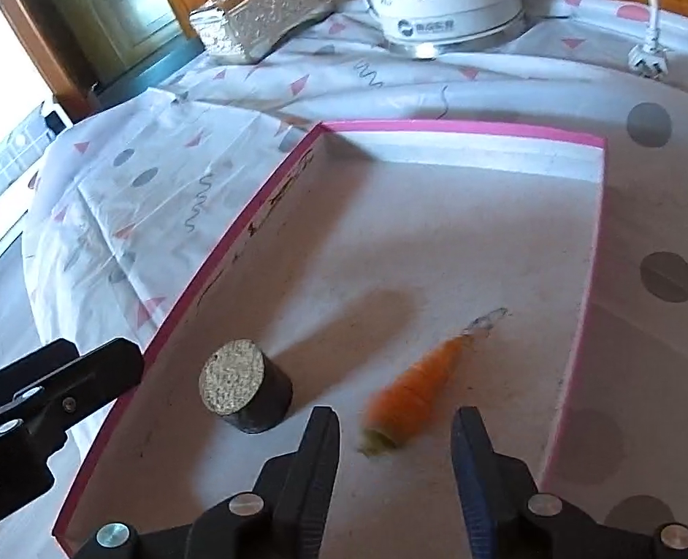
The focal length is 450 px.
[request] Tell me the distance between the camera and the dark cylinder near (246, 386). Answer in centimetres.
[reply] 17.7
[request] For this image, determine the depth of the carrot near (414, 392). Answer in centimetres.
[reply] 16.8
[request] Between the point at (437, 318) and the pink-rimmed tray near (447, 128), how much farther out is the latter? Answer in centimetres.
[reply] 4.9
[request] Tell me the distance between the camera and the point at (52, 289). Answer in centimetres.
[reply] 36.7
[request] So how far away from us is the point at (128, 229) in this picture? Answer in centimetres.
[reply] 35.7
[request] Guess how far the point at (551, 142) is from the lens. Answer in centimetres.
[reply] 21.4
